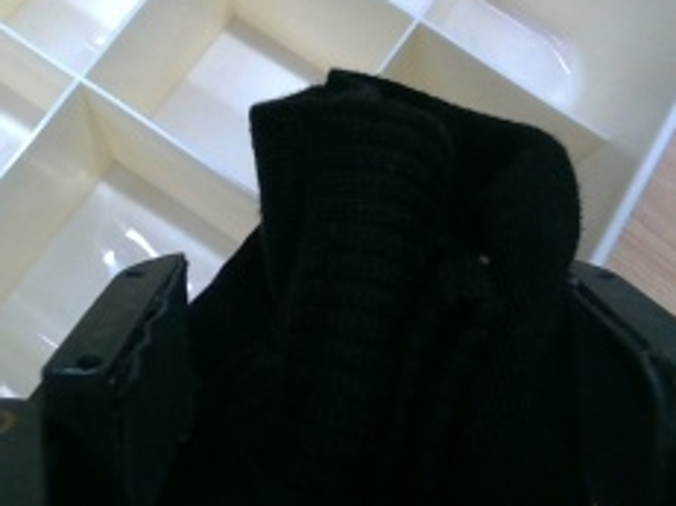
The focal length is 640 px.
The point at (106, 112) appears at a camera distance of 0.156 m.
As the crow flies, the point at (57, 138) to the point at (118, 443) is 0.109 m.
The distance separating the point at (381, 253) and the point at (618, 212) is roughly 0.066 m.
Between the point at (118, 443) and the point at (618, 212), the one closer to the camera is the point at (118, 443).
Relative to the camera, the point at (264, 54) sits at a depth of 0.208 m.
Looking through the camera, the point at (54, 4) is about 0.203 m away.
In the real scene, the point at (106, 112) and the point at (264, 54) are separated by 0.069 m, point to point.
